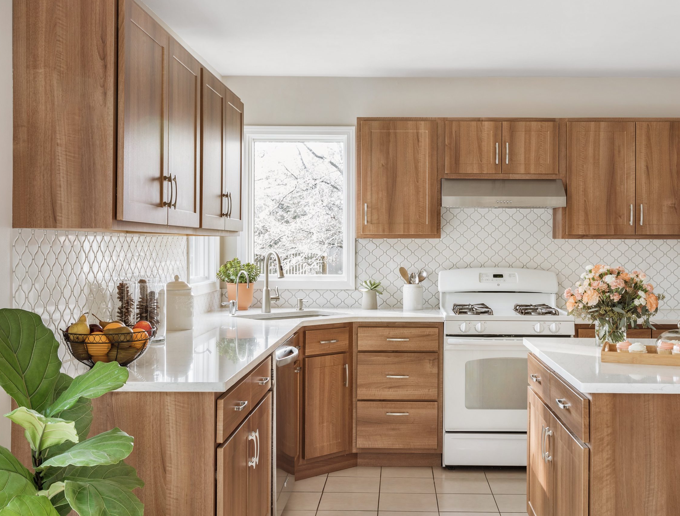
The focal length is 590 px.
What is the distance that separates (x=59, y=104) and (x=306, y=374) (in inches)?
86.0

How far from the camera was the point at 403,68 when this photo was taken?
4050 millimetres

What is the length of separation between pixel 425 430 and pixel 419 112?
87.9 inches

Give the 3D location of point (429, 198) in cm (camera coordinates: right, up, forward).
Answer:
(61, 41, 400)

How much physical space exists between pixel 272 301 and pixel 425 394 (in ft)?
4.22

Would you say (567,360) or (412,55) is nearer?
(567,360)

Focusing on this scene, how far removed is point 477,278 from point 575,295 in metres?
1.69

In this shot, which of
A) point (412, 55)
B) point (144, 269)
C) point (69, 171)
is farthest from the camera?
point (412, 55)

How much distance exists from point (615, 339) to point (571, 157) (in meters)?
1.83

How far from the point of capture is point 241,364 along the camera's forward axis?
2221 mm

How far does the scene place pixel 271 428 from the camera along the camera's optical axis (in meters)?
2.74

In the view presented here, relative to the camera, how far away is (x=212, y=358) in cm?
234

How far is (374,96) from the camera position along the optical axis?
431 cm

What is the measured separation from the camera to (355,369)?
3.80m

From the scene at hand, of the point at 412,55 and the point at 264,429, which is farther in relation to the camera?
the point at 412,55

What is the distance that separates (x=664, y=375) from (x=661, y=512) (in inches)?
17.8

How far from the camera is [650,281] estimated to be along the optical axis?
169 inches

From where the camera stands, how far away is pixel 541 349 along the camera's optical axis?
8.56ft

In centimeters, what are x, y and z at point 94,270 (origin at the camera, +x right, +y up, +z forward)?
(-100, -5, 244)

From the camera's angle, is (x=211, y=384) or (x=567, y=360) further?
(x=567, y=360)

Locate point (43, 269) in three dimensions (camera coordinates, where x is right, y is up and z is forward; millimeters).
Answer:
(-1024, -39, 2065)

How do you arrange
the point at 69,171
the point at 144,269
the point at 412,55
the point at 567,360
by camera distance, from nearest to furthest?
the point at 69,171
the point at 567,360
the point at 144,269
the point at 412,55

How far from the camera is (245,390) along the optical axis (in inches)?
88.0
